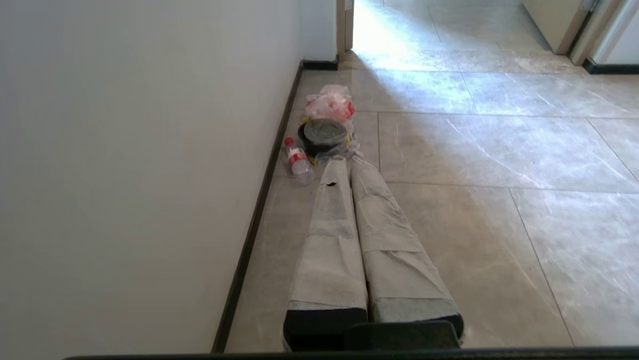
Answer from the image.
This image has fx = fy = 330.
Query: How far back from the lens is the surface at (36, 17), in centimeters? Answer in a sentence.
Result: The range from the camera to the surface at (36, 17) is 27.9 cm.
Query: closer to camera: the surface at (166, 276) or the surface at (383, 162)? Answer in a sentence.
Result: When the surface at (166, 276) and the surface at (383, 162) are compared by distance to the camera, the closer is the surface at (166, 276).
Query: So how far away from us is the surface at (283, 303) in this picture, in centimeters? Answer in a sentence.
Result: Relative to the camera, the surface at (283, 303) sits at a depth of 79.1 cm.
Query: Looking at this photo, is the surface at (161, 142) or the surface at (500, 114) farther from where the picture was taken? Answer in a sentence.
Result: Given the surface at (161, 142) and the surface at (500, 114), the farther one from the lens is the surface at (500, 114).
